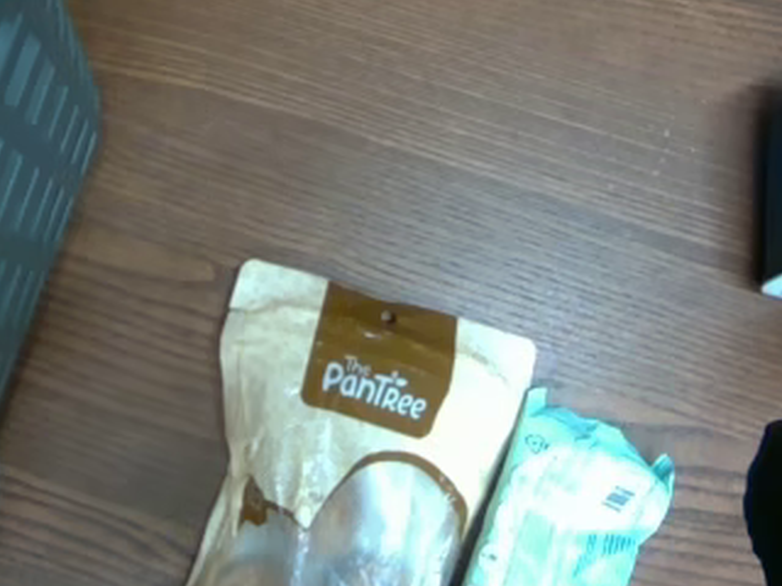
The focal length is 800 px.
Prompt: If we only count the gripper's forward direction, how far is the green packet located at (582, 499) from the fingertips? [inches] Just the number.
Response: 7.8

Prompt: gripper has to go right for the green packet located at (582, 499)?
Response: Yes.

